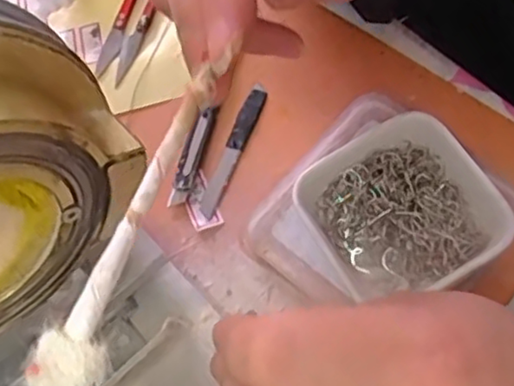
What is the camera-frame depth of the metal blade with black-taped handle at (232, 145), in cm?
34.8
